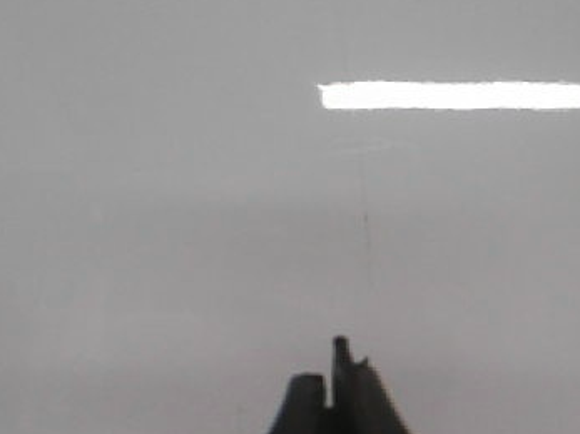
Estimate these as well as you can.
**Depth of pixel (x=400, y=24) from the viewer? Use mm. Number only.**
301

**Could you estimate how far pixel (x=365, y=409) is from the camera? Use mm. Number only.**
99

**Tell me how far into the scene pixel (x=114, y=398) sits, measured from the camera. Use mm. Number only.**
324

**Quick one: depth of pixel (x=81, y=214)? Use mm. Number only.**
317

